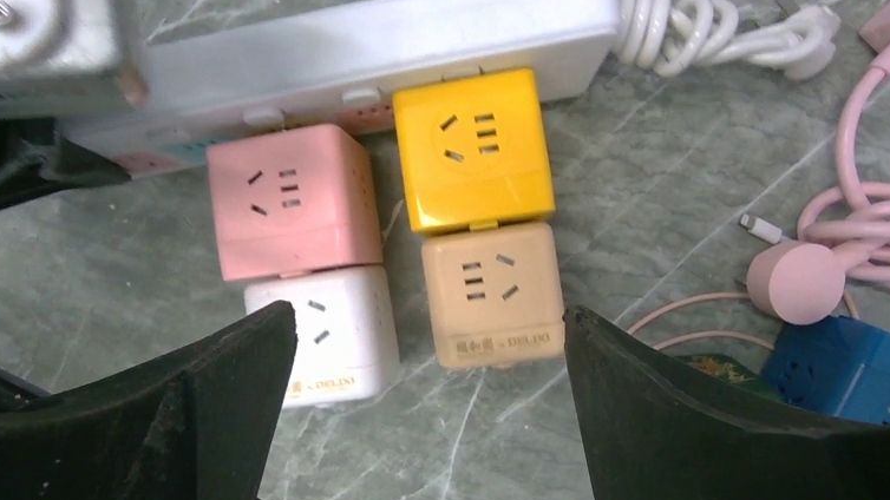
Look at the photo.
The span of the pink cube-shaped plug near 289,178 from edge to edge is seventy-two millimetres.
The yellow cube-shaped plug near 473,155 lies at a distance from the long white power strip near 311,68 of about seventy-three millimetres.
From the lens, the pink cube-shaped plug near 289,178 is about two hundred sixteen millimetres away.
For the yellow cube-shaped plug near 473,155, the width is fifty-nine millimetres.
